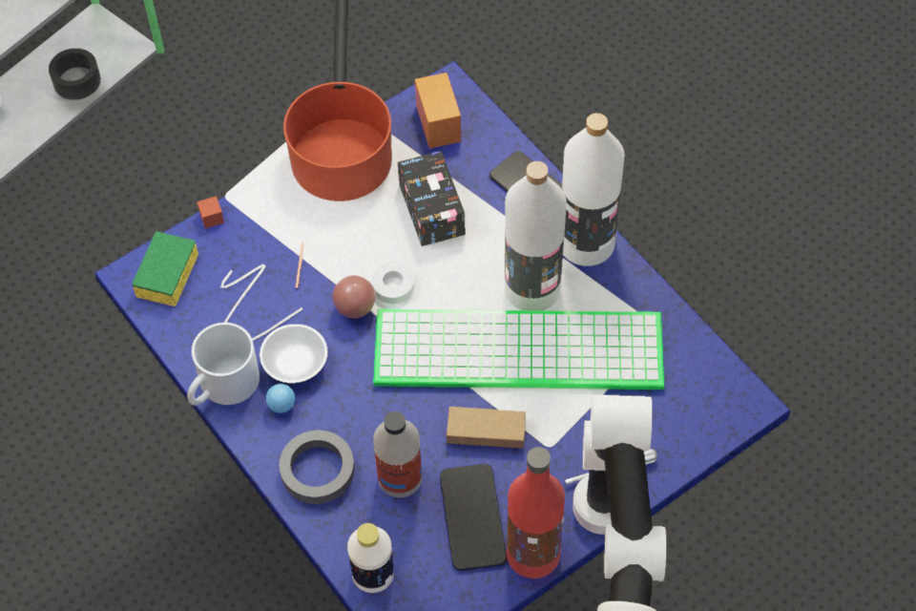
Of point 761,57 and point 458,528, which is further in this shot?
point 761,57

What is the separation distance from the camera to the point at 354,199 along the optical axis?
288.2cm

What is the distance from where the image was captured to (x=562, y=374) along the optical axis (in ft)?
8.823

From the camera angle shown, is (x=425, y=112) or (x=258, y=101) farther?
(x=258, y=101)

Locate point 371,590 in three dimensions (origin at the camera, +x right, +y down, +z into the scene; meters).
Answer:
(-0.121, 0.399, 2.523)

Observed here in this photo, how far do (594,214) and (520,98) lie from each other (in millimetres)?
1177

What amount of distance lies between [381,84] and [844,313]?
1092 mm

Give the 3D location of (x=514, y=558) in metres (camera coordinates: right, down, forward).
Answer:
(0.079, 0.353, 2.509)

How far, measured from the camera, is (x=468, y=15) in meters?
3.949

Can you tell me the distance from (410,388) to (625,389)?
321 mm

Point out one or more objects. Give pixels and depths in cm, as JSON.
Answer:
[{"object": "ball", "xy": [354, 296], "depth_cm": 271.4}]

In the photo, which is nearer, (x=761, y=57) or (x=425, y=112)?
(x=425, y=112)

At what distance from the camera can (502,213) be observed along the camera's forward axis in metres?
2.866

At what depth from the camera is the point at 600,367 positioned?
8.843 ft

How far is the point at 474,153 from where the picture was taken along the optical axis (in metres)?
2.929

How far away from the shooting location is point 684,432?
2.655m

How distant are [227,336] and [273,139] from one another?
3.795 feet

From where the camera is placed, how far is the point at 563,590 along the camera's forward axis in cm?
323.8
